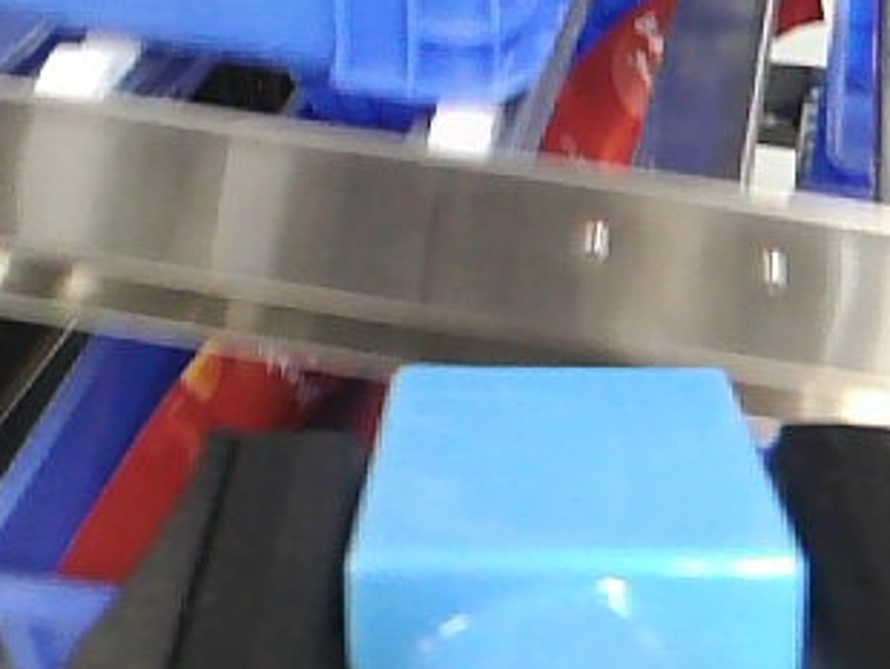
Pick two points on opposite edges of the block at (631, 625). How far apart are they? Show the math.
Actual span ~ 3.0 cm
Edges: (345, 625), (805, 625)
Span in the image = 805 - 345 = 460 px
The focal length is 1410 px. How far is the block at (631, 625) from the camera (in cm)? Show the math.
Distance from the camera = focal length * actual span / span in the image = 1410 * 3.0 / 460 = 9.2 cm
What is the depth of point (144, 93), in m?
0.515
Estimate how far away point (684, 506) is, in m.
0.098
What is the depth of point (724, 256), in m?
0.463
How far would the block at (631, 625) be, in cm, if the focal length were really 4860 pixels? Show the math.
Distance from the camera = focal length * actual span / span in the image = 4860 * 3.0 / 460 = 31.7 cm
